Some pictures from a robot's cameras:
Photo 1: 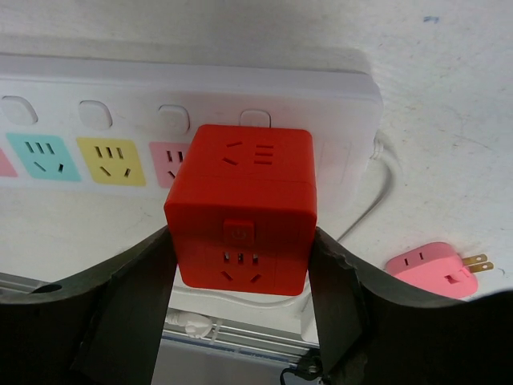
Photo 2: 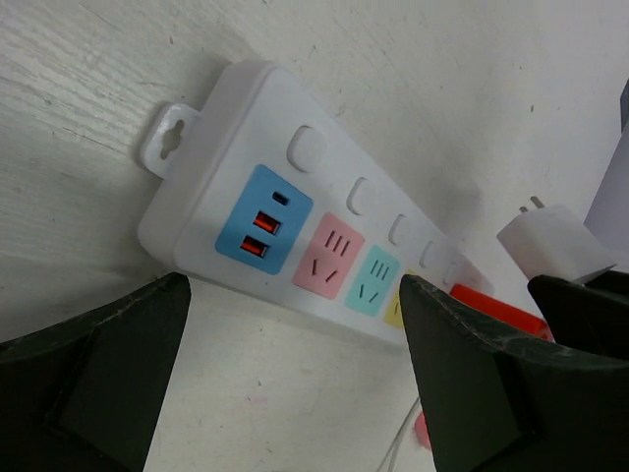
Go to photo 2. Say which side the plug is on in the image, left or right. Right.
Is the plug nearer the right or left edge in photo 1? Right.
